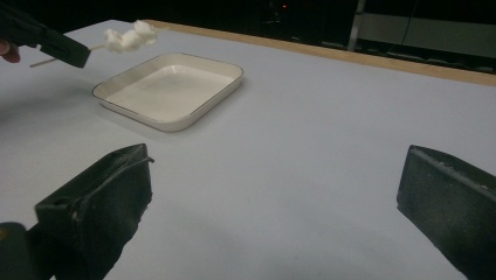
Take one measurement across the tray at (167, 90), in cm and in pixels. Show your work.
True size: about 15.6 cm
Edges: (123, 114), (232, 64)
Apparent size = sqrt((232 - 123)^2 + (114 - 64)^2) = 120 px
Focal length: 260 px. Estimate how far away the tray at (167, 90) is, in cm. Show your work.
Distance from the camera = focal length * true size / apparent size = 260 * 15.6 / 120 = 33.8 cm
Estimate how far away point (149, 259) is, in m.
0.165
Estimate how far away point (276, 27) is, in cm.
189.3
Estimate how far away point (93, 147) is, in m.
0.254
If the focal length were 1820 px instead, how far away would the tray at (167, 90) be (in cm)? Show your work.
Distance from the camera = focal length * true size / apparent size = 1820 * 15.6 / 120 = 236.6 cm
